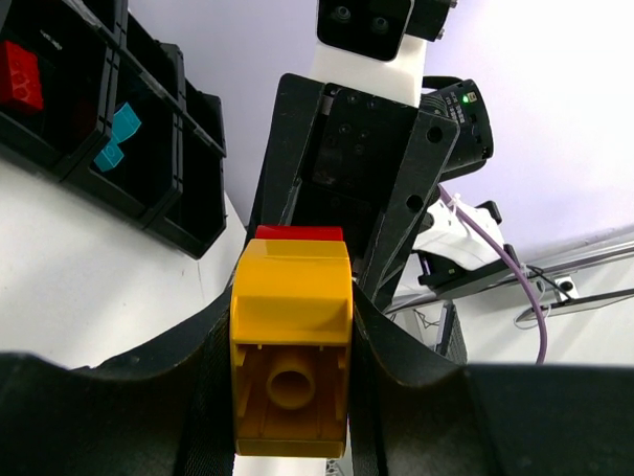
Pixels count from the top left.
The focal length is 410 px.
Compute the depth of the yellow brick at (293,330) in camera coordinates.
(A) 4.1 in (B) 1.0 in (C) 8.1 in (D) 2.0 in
A
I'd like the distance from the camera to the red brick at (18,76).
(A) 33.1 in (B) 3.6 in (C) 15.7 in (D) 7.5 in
C
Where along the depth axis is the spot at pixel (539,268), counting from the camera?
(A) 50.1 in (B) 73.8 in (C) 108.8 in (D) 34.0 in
D
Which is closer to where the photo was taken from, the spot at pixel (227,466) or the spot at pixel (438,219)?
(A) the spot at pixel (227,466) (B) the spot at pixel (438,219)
A
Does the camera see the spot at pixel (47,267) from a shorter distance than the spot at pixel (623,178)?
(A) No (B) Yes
B
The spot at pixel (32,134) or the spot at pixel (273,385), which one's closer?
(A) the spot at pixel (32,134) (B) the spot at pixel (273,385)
B
